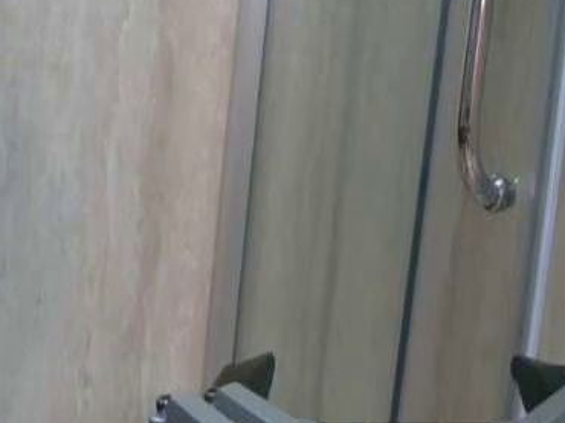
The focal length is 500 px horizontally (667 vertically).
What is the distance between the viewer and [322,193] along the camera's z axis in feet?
2.24

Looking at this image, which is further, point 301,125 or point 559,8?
point 301,125

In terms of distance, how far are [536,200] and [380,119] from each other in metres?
0.43

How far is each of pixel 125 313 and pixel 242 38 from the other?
29.1 cm

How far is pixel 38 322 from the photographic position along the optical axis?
24.16 inches

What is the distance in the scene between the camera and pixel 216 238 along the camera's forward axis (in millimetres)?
670

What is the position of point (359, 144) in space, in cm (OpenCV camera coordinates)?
(11.0, -7.1, 67.9)

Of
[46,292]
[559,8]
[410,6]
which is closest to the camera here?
[559,8]

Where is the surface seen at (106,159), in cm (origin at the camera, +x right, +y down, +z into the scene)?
(-19.7, -4.5, 61.1)

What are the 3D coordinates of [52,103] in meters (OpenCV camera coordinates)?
(-0.243, -0.089, 0.586)

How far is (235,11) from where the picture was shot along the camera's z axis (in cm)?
64.0

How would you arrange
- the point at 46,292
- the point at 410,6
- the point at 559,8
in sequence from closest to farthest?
1. the point at 559,8
2. the point at 46,292
3. the point at 410,6

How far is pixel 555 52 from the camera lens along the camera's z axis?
0.26 metres

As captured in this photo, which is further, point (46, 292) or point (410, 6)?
point (410, 6)

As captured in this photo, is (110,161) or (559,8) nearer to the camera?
(559,8)

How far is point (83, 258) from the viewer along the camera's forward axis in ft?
2.03

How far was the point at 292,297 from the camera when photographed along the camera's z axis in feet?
2.21

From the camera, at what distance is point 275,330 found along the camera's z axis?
674 mm

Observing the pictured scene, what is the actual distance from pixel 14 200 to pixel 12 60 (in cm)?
11.1

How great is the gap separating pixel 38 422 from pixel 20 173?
21.9 centimetres

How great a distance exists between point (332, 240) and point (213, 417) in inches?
22.06

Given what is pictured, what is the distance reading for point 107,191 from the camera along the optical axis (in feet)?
2.02

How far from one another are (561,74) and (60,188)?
1.731 ft
